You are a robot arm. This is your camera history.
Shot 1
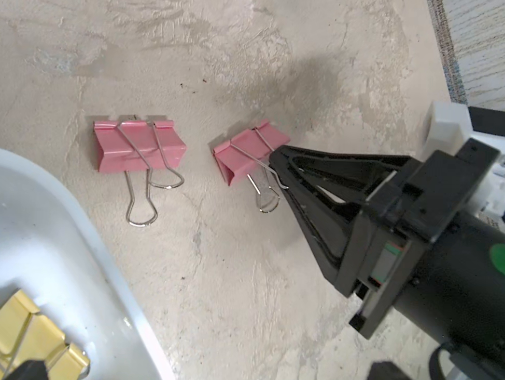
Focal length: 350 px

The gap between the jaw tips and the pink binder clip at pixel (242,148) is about 0.168 meters.
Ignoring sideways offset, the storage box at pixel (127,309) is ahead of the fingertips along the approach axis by 0.041 meters.
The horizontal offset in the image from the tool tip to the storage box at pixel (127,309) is 0.034 meters to the left.
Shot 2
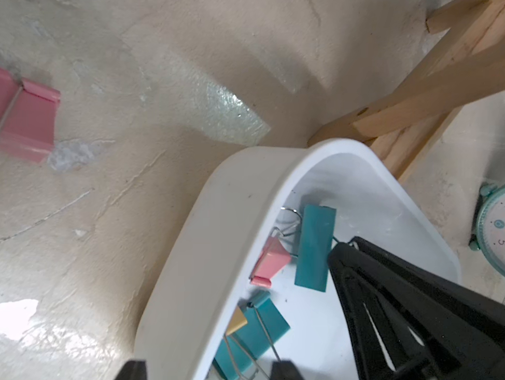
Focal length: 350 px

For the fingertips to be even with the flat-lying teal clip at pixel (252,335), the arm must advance 0.086 meters.
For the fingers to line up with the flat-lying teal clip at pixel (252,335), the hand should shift 0.025 meters to the right.
